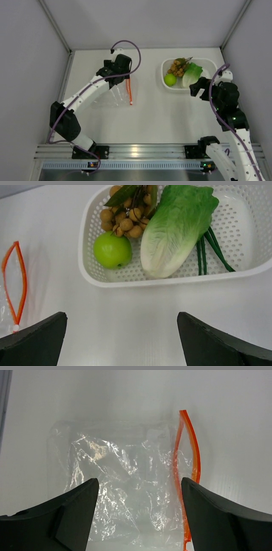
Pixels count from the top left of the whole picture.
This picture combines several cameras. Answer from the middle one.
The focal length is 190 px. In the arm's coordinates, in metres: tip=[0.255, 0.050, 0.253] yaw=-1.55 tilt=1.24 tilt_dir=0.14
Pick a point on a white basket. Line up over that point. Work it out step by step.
White basket: pixel (203, 276)
Where the gripper would land: (163, 340)
Gap right in the picture ≈ 0.079 m
Gap up in the picture ≈ 0.084 m
Picture right, in the arm's axes = (cos(yaw), sin(yaw)) = (cos(-1.55), sin(-1.55)) = (0.021, -1.000)
Picture up, in the arm's axes = (-sin(yaw), cos(yaw)) = (1.000, 0.021)
Move = gap right * picture right + gap up * picture up = 0.079 * (0.021, -1.000) + 0.084 * (1.000, 0.021) = (0.086, -0.077) m
Target = tip + move = (0.255, 0.050) + (0.086, -0.077) = (0.341, -0.027) m
Length of the move = sqrt(0.086^2 + (-0.077)^2) = 0.115 m
Lined up to begin with (within 0.02 m)? 0.115 >= 0.02, so no
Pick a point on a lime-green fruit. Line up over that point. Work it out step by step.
Lime-green fruit: pixel (112, 250)
Where the gripper would land: (163, 340)
Gap right in the picture ≈ -0.077 m
Gap up in the picture ≈ 0.167 m
Picture right, in the arm's axes = (cos(yaw), sin(yaw)) = (cos(-1.55), sin(-1.55)) = (0.021, -1.000)
Picture up, in the arm's axes = (-sin(yaw), cos(yaw)) = (1.000, 0.021)
Move = gap right * picture right + gap up * picture up = -0.077 * (0.021, -1.000) + 0.167 * (1.000, 0.021) = (0.165, 0.081) m
Target = tip + move = (0.255, 0.050) + (0.165, 0.081) = (0.420, 0.131) m
Length of the move = sqrt(0.165^2 + 0.081^2) = 0.184 m
Lined up to begin with (within 0.02 m)? 0.184 >= 0.02, so no
